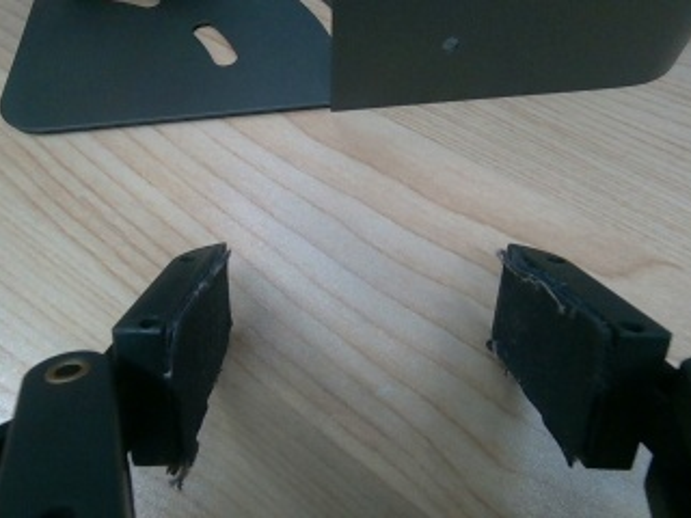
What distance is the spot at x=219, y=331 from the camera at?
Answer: 3.4 in.
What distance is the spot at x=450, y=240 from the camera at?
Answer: 4.8 in.
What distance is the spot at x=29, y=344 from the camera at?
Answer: 4.1 in.
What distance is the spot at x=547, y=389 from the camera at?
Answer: 2.9 in.
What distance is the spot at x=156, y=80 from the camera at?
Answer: 5.7 in.
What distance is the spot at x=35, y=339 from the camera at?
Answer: 4.1 in.
